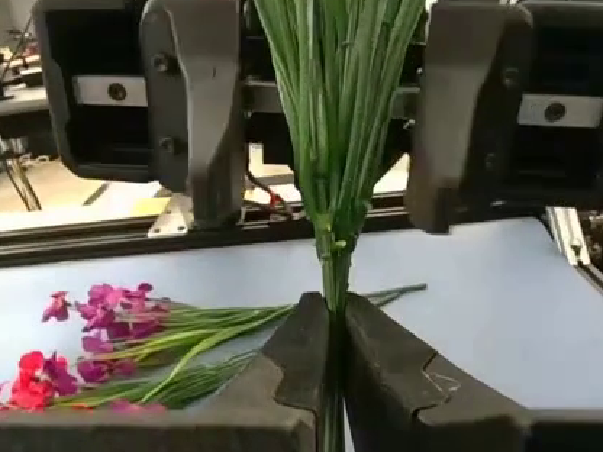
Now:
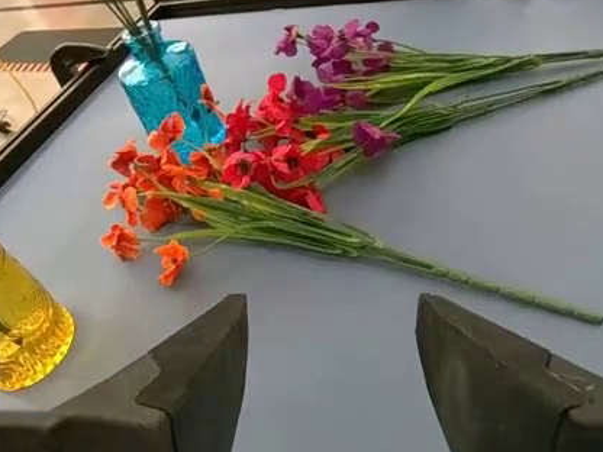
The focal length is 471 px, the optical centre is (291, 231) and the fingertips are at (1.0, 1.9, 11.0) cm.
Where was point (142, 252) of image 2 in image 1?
out of view
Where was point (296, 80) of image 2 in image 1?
[53, 357]
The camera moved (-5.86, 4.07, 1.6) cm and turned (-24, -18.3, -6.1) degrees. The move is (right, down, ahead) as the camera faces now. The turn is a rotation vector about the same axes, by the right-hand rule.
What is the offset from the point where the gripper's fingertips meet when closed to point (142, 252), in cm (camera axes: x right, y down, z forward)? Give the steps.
Match in image 1: out of view, so can't triangulate
Depth by eye ≈ 34.3 cm
Right of the camera = (x − centre x) × depth ÷ focal length = (142 − 291) × 34.3 ÷ 471 = -10.9 cm
Down from the camera = (y − centre y) × depth ÷ focal length = (252 − 231) × 34.3 ÷ 471 = 1.5 cm
Offset = (right, down, depth) − fingertips = (-10.9, 1.5, 34.3) − (1.0, 1.9, 11.0) = (-11.9, -0.4, 23.3) cm
Is that point where the fingertips would close? no
